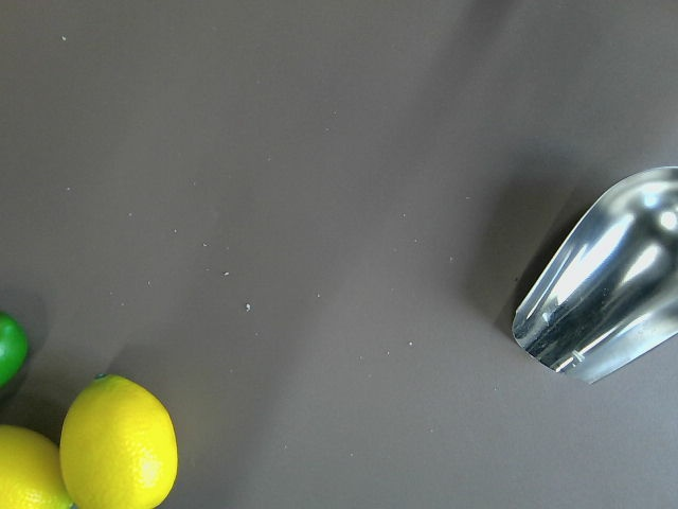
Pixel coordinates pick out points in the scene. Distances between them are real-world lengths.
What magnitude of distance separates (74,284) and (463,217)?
271 mm

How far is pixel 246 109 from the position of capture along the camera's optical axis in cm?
33.1

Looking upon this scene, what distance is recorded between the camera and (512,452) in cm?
33.5

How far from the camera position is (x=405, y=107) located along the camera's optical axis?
1.074 feet

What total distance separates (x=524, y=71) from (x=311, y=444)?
290 mm

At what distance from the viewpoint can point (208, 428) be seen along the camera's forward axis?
34.1cm

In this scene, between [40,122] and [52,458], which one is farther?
[40,122]

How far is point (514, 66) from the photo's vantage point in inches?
12.77

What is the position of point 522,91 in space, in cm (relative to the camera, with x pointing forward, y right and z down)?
(32.5, 12.1, -10.7)

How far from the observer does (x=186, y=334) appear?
0.34 m

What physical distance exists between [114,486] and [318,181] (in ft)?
0.72

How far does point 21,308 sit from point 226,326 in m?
0.14

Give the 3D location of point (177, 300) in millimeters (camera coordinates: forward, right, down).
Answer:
(338, -112, 33)

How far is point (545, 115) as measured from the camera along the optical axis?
1.066ft

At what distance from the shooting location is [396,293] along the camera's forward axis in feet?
1.09

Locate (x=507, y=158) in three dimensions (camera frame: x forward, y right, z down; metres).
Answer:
(0.327, 0.112, -0.063)

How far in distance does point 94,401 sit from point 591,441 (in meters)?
0.32

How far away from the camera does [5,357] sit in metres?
0.31

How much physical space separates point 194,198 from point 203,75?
8.3 cm

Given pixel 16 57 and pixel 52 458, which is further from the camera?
pixel 16 57
